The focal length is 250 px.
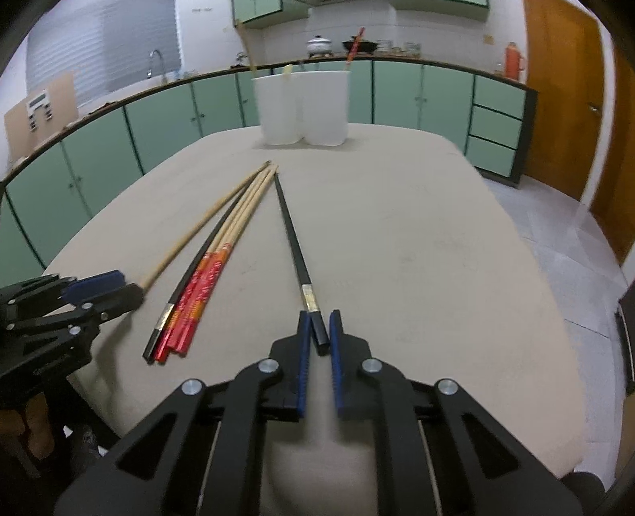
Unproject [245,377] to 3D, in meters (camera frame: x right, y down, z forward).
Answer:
(-0.023, 0.038, 0.071)

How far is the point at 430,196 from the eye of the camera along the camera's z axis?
23.2 cm

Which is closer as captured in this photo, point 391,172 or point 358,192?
point 358,192

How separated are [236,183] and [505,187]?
1848 mm

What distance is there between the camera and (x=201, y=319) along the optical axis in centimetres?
13.7

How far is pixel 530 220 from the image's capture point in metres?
1.044

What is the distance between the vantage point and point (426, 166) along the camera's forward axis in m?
0.296

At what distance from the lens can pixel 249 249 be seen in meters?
0.184

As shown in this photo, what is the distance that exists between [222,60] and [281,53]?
2.253ft

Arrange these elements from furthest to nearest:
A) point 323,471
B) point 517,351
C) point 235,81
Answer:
point 235,81
point 517,351
point 323,471

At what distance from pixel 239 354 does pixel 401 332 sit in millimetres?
88

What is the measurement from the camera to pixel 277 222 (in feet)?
0.683

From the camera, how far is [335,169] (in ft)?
0.946

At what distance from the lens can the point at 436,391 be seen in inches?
2.46

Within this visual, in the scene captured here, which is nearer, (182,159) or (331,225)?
(331,225)

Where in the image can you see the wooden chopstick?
(206, 221)

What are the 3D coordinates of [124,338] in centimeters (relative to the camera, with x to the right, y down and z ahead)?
(-13.2, 5.5, 12.3)

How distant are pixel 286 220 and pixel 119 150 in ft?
4.943
